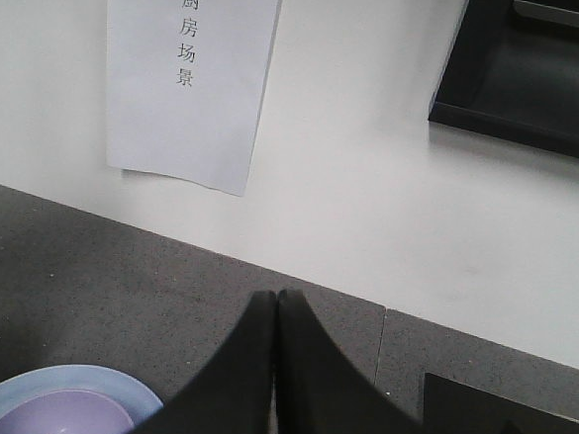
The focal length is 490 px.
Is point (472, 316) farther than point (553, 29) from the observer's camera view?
Yes

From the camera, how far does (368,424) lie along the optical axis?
0.07m

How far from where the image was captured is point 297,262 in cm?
74.7

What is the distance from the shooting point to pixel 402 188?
2.103 ft

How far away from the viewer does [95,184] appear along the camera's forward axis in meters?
0.78

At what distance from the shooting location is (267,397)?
0.07m

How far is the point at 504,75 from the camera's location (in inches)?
19.52

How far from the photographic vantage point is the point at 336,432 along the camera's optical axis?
0.208 ft

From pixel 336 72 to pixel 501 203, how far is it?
259 mm

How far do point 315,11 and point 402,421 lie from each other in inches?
22.11

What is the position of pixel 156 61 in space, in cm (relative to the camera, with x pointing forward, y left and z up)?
(63.4, 17.3, 20.3)

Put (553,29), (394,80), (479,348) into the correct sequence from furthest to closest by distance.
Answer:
(479,348) → (394,80) → (553,29)

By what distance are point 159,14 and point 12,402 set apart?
0.46 metres

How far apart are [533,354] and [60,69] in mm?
779

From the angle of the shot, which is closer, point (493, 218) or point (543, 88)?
point (543, 88)

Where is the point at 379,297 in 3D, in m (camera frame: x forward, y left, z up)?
(0.736, -0.133, -0.119)

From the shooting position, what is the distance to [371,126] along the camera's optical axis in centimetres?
61.2

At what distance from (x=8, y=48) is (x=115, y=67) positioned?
189 mm

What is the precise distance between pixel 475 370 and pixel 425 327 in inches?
3.32

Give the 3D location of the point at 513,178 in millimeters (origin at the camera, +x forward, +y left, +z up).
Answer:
(596, -267, 46)

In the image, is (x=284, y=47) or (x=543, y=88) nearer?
(x=543, y=88)

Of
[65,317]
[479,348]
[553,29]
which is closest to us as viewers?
[553,29]

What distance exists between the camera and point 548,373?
68.2 cm
